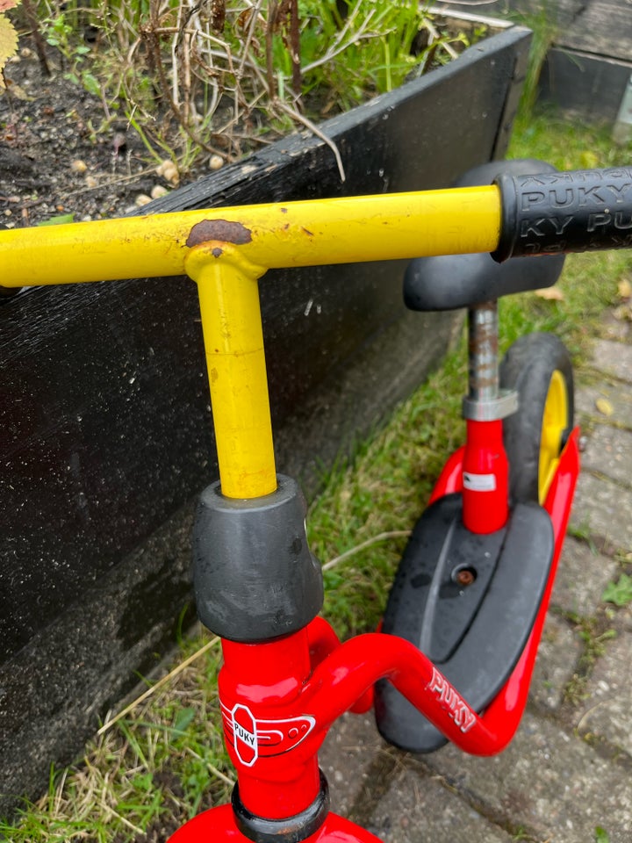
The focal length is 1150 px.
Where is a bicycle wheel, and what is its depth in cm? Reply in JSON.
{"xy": [536, 413], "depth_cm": 94.4}
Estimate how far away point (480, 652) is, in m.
0.850
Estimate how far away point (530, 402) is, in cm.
95.0
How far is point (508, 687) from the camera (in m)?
0.853
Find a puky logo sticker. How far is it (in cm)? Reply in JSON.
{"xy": [262, 733], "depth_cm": 62.7}
